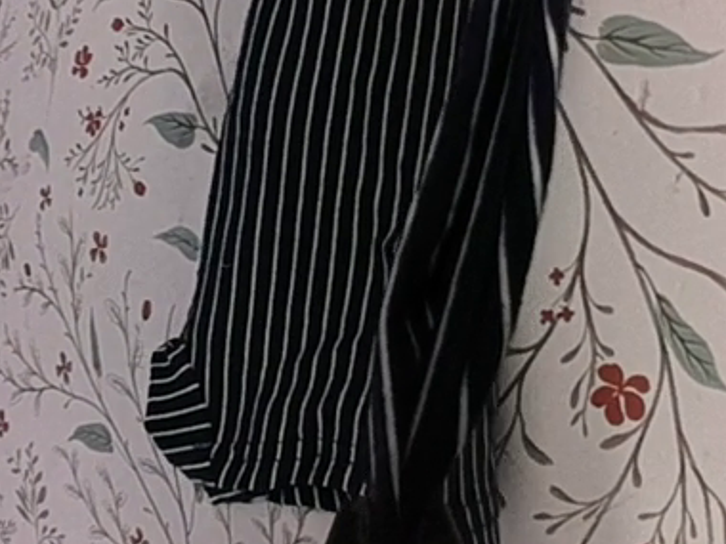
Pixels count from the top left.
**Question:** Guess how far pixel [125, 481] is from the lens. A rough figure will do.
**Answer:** 0.26 meters.

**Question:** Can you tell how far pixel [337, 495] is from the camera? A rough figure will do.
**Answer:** 0.20 meters.

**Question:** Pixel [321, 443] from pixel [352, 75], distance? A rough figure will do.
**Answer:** 0.11 meters.

